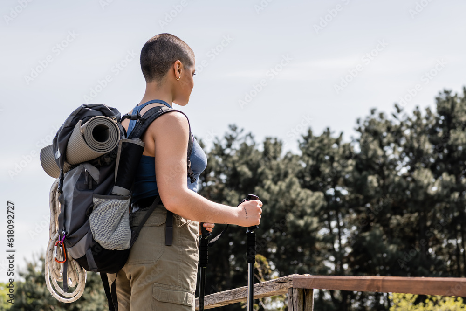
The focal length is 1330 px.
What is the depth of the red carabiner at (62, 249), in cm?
413.2
